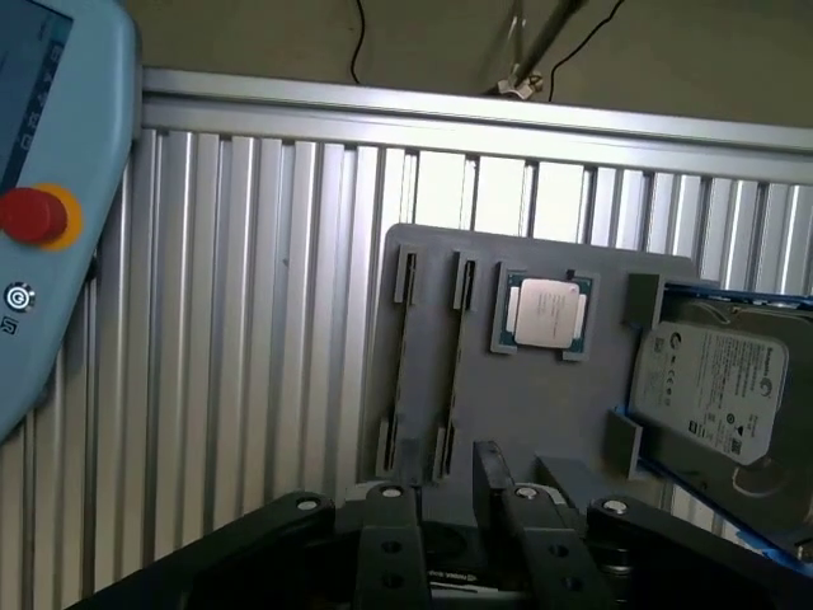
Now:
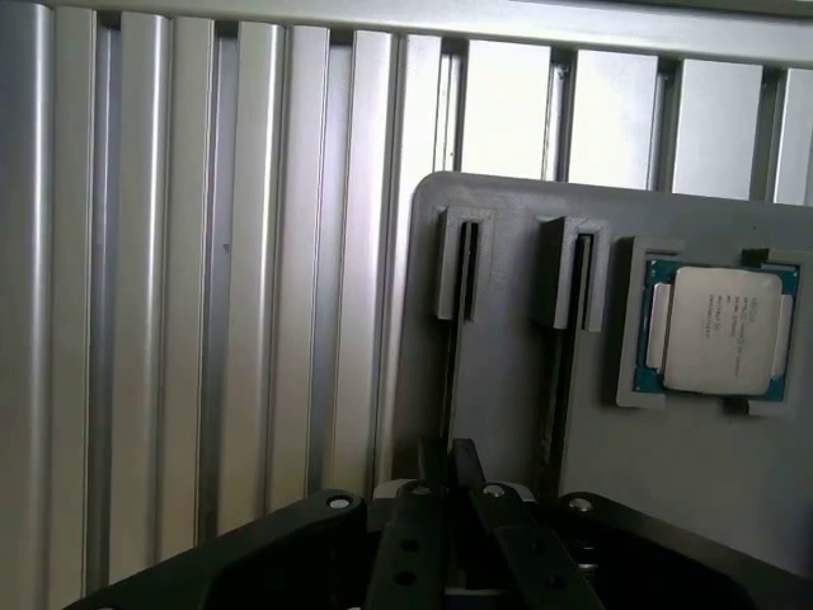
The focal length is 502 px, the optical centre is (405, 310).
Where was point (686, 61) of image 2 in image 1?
[541, 162]
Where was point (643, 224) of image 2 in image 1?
[507, 254]
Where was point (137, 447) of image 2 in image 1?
[236, 369]
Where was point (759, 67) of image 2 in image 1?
[581, 167]
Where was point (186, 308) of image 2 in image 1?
[263, 294]
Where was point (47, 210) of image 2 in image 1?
[191, 240]
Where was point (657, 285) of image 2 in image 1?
[512, 287]
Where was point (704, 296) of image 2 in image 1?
[537, 294]
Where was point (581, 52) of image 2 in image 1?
[481, 157]
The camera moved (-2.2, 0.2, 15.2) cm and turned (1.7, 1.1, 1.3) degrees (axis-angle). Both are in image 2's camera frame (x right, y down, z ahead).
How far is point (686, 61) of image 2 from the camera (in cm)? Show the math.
In image 1: (541, 162)
Lens distortion: small
Without the rotation = (541, 162) rotated by (-1.7, -1.1, -1.3) degrees = (526, 176)
Disparity in x = 526 - 686 = -160 px
Pixels from centre = 526 - 405 = 121 px
Depth = (focal length × move right - pixels from centre × move ahead) / disparity = (502 × (-2.2) - 121 × 15.2) / (-160) = (-1104.4 - 1839.2) / (-160) = -2943.6 / (-160) = 18.4 cm
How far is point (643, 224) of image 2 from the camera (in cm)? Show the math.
In image 1: (507, 254)
Lens distortion: small
Without the rotation = (507, 254) rotated by (-1.7, -1.1, -1.3) degrees = (496, 267)
Disparity in x = 496 - 643 = -147 px
Pixels from centre = 496 - 405 = 91 px
Depth = (focal length × move right - pixels from centre × move ahead) / disparity = (502 × (-2.2) - 91 × 15.2) / (-147) = (-1104.4 - 1383.2) / (-147) = -2487.6 / (-147) = 16.9 cm
